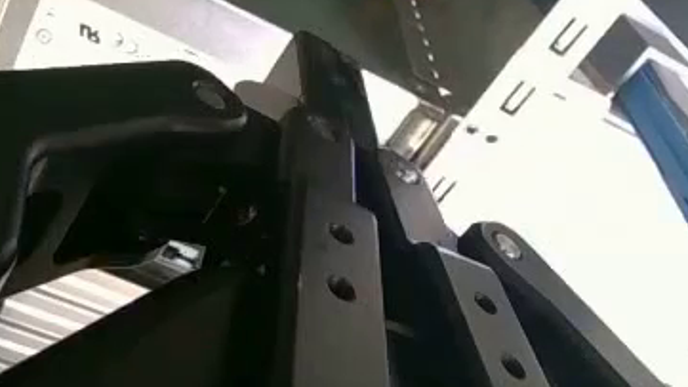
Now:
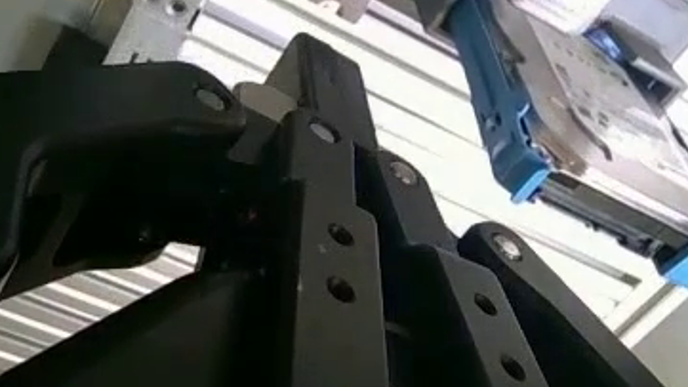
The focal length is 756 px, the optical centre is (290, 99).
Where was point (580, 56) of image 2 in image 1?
out of view
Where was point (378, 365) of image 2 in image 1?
on the gripper
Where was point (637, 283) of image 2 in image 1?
out of view
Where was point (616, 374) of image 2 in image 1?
on the gripper
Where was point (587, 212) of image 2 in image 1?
out of view
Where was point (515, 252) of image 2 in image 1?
on the gripper
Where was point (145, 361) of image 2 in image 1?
on the gripper
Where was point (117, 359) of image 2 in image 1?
on the gripper
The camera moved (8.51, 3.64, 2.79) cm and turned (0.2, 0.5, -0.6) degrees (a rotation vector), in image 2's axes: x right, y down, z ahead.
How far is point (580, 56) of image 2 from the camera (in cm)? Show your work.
Same point in image 1: out of view, so can't triangulate
Depth by eye ~ 33.3 cm
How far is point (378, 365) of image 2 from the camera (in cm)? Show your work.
Same point in image 1: it moves with the camera, so can't triangulate
Depth by eye ~ 7.3 cm
